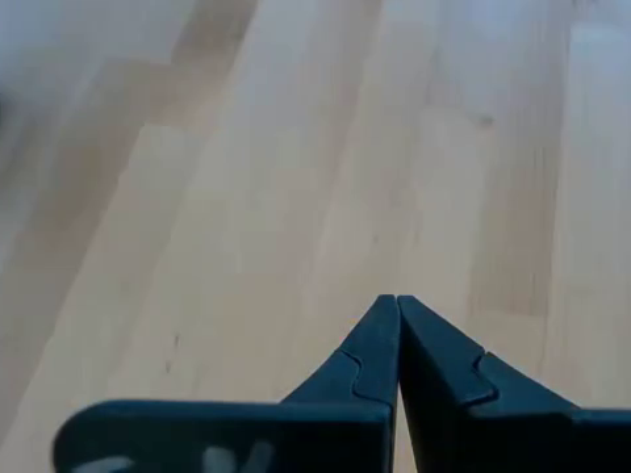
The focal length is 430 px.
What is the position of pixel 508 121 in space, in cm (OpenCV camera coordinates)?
(13.2, -7.8, 28.2)

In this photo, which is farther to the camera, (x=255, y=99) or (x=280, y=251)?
(x=255, y=99)

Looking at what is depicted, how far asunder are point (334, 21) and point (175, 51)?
0.392 ft

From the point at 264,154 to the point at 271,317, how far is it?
108 millimetres

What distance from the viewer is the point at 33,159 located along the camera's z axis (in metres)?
0.30

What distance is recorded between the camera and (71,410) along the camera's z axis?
0.798 ft

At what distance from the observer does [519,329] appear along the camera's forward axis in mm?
239

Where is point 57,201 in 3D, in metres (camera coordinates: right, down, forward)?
(-0.167, -0.022, 0.286)

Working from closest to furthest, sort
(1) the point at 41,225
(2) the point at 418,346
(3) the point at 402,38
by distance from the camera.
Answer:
(2) the point at 418,346 → (1) the point at 41,225 → (3) the point at 402,38

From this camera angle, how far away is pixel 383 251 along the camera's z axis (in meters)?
0.26

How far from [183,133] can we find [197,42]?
7.7 centimetres

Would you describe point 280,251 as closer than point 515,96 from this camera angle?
Yes

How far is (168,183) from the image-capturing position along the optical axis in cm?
28.5

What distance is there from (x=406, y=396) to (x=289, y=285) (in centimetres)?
17.2

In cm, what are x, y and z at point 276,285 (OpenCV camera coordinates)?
(-2.3, 3.0, 25.8)

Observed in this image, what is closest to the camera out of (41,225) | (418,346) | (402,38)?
(418,346)

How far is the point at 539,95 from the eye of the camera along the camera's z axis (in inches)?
11.31

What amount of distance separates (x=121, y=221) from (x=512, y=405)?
27.1 centimetres

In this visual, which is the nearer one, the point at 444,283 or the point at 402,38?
the point at 444,283

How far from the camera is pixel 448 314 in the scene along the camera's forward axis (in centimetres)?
24.5

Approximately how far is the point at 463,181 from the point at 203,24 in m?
0.23

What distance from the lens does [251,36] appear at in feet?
1.05

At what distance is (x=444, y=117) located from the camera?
287 millimetres
